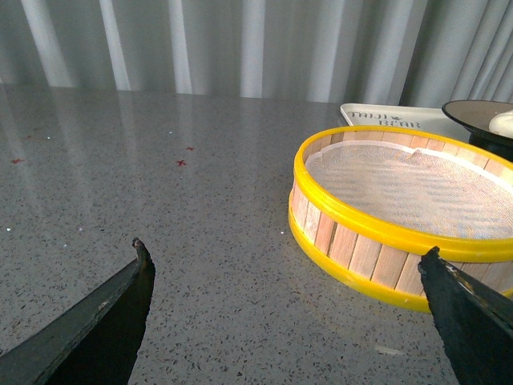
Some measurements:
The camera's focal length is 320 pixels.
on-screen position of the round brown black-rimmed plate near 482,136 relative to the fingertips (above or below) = above
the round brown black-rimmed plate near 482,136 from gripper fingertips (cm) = 42
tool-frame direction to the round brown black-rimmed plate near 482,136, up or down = down
